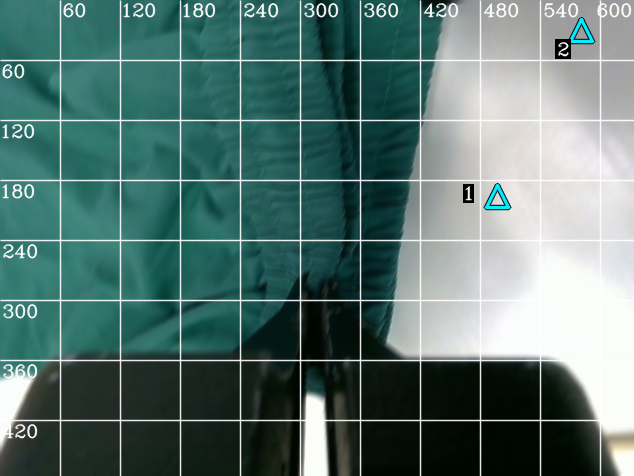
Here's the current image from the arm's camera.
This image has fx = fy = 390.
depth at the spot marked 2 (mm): 115
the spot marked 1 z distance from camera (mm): 136
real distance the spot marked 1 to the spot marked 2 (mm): 56
